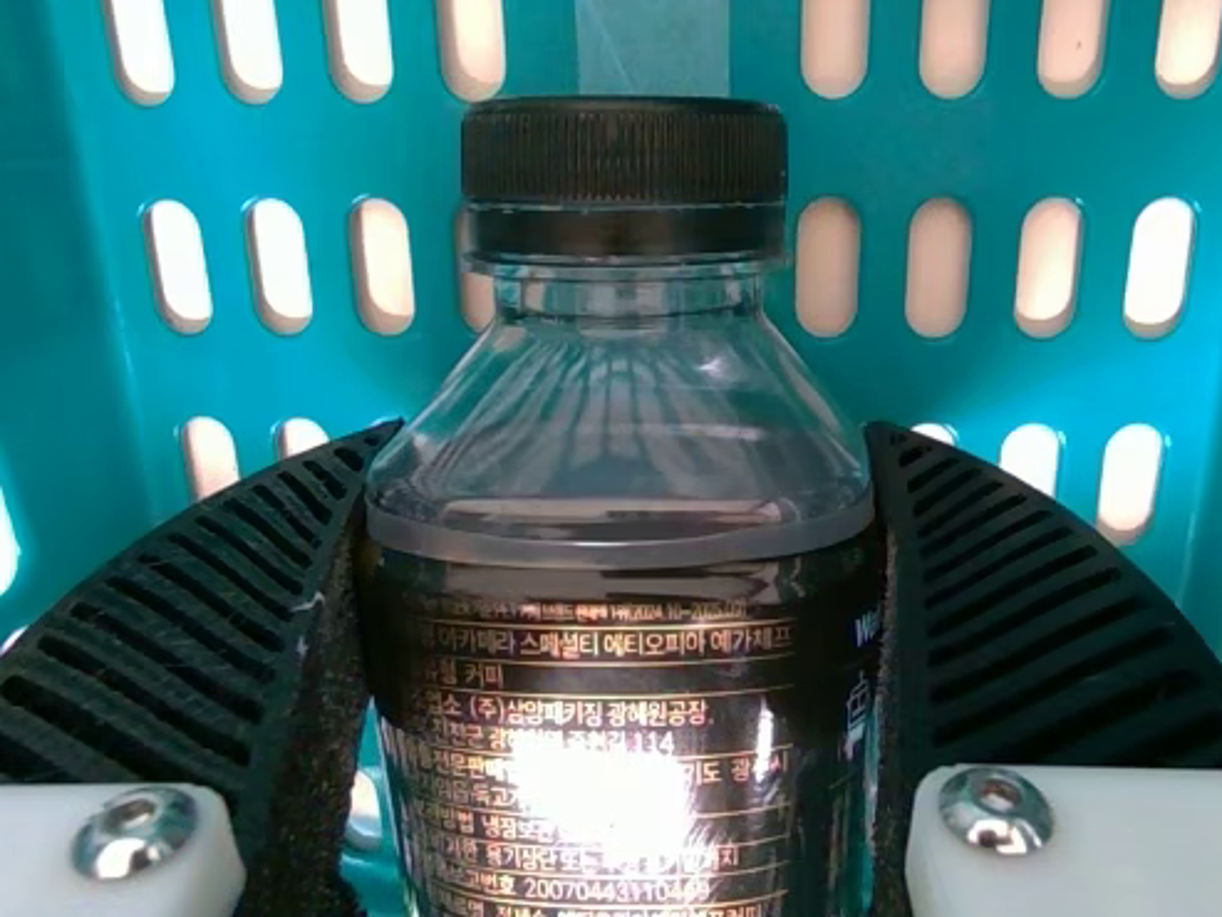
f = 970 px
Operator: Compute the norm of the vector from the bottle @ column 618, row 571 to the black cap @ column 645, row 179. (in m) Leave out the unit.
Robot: 0.04
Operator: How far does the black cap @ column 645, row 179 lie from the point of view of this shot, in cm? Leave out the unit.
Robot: 10
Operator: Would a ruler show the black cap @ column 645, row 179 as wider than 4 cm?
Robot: Nope.
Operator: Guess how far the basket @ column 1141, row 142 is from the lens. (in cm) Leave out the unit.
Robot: 15
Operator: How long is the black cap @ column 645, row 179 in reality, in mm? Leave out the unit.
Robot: 37
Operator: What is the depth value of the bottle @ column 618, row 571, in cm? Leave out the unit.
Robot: 10
